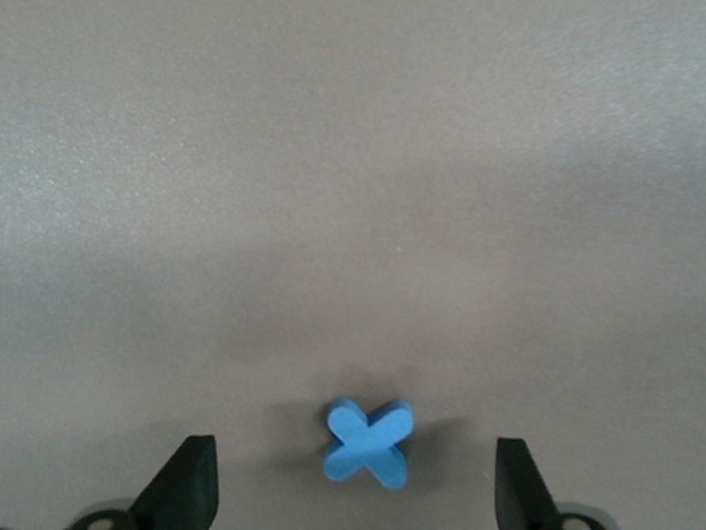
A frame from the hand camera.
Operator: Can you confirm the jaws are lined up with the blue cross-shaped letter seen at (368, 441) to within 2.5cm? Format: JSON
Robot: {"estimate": true}
